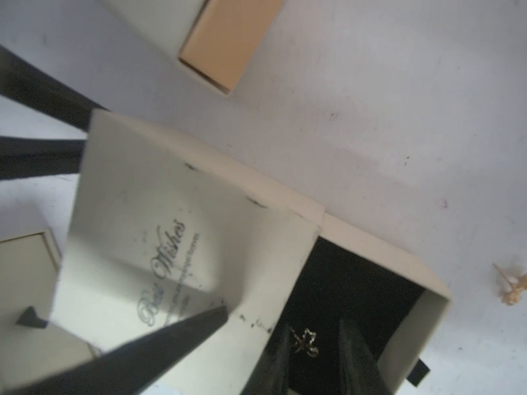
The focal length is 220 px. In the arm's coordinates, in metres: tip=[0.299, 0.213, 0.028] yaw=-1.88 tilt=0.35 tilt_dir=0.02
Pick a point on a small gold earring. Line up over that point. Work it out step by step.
Small gold earring: pixel (305, 342)
Where the gripper would land: (305, 311)
Gap right in the picture ≈ -0.001 m
Gap up in the picture ≈ -0.015 m
Picture right, in the arm's axes = (cos(yaw), sin(yaw)) = (cos(-1.88), sin(-1.88)) = (-0.304, -0.953)
Picture up, in the arm's axes = (-sin(yaw), cos(yaw)) = (0.953, -0.304)
Move = gap right × picture right + gap up × picture up = -0.001 × (-0.304, -0.953) + (-0.015) × (0.953, -0.304) = (-0.014, 0.006) m
Goal = tip + move = (0.299, 0.213) + (-0.014, 0.006) = (0.285, 0.219) m
Length of the move = √((-0.014)² + 0.006²) = 0.015 m
Lined up before the move (within 0.02 m)? 0.015 < 0.02, so yes
